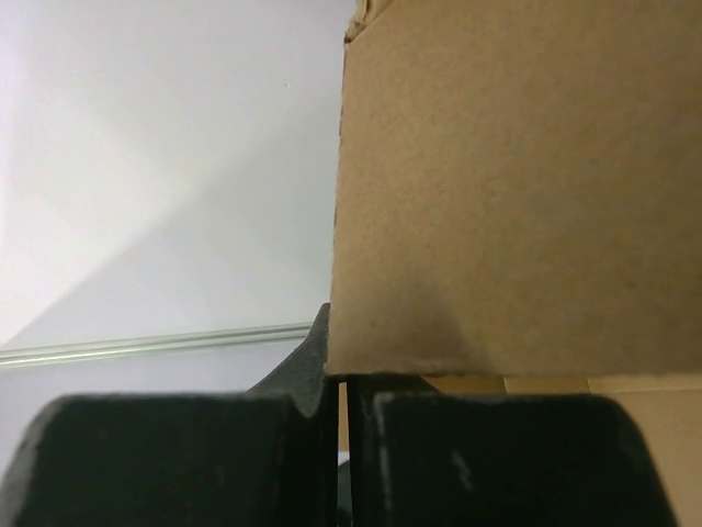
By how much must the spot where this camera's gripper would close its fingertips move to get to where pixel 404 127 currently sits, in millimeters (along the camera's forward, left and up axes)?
(-51, -15, 49)

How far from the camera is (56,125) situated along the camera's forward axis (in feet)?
1.880

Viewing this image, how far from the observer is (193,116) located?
23.20 inches

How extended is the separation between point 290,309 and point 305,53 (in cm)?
57.6

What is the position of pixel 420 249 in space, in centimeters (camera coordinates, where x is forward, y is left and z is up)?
(9.0, -1.5, 0.3)

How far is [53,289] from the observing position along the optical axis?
0.826 m

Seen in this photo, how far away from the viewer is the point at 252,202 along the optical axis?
28.37 inches

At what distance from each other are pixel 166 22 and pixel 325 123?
0.233 metres

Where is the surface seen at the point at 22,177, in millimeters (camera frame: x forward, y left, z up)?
(627, 483, 128)

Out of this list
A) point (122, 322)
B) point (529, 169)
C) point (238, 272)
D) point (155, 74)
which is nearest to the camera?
point (529, 169)

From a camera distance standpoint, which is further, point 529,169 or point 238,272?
point 238,272

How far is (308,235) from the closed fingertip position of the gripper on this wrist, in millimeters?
657

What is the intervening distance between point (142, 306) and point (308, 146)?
0.528 meters

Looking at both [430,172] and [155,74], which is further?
[155,74]

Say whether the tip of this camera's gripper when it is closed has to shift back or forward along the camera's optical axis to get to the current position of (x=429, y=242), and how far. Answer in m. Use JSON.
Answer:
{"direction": "back", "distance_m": 0.060}

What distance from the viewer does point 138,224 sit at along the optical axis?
72.6 centimetres

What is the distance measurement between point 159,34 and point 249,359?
693 millimetres

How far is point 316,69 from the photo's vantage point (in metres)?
0.560

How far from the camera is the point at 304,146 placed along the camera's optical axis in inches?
25.52

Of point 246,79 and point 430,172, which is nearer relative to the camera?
point 430,172

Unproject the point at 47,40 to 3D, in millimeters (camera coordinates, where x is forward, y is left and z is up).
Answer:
(494, 351, 260)

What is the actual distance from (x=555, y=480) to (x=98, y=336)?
1.119m

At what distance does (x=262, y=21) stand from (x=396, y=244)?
0.515 meters

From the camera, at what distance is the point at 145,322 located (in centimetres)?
94.7

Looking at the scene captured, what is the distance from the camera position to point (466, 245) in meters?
0.086

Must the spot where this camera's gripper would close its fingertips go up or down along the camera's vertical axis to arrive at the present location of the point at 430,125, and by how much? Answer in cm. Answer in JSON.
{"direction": "up", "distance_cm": 4.9}

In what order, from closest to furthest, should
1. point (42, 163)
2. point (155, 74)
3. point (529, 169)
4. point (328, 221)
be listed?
point (529, 169)
point (155, 74)
point (42, 163)
point (328, 221)
